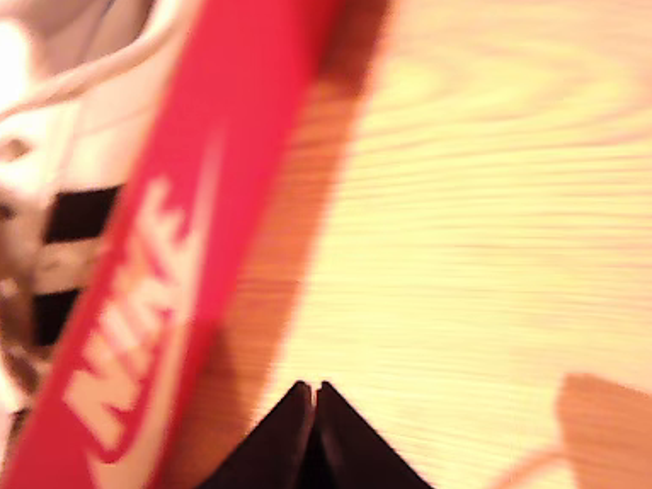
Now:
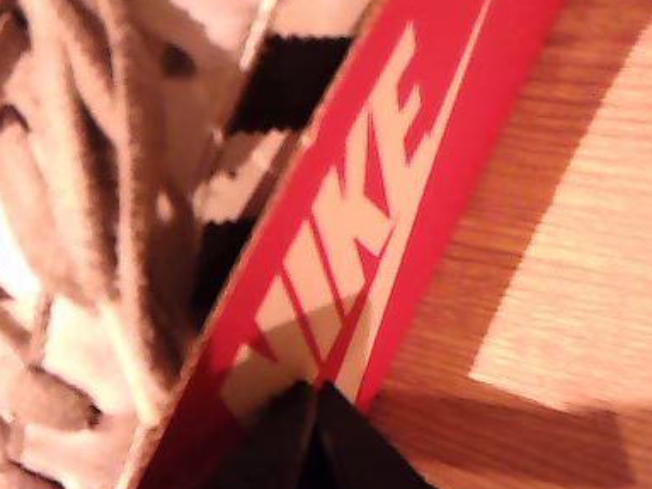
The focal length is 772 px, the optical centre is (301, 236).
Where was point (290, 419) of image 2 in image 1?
on the gripper
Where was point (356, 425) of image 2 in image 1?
on the gripper
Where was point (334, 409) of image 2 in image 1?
on the gripper
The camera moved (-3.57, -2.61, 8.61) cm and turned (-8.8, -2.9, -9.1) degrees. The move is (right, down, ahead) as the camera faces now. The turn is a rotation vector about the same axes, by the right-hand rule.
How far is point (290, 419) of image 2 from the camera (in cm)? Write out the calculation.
In image 1: it moves with the camera, so can't triangulate
Depth by eye: about 11.2 cm
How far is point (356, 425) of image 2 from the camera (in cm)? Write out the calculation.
In image 1: it moves with the camera, so can't triangulate
Depth by eye: about 11.2 cm
